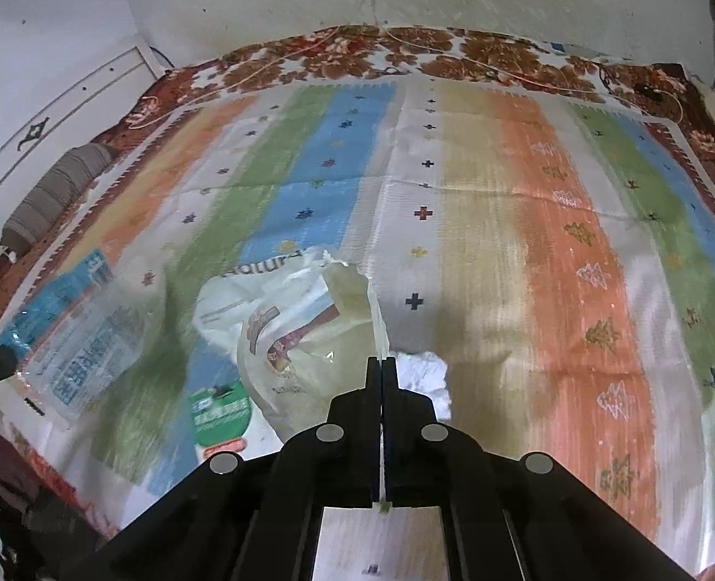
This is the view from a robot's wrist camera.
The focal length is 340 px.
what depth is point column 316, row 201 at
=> approximately 41.5 cm
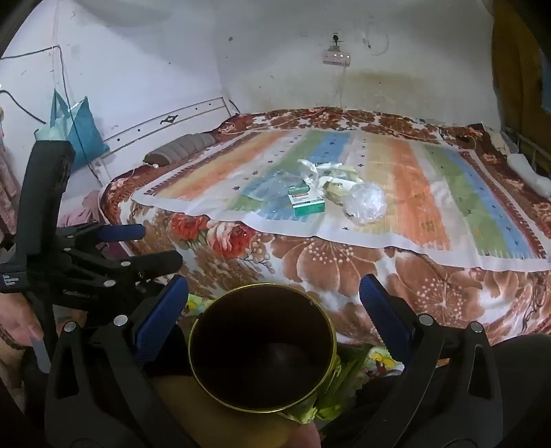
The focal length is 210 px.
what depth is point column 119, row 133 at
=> approximately 89.4 cm
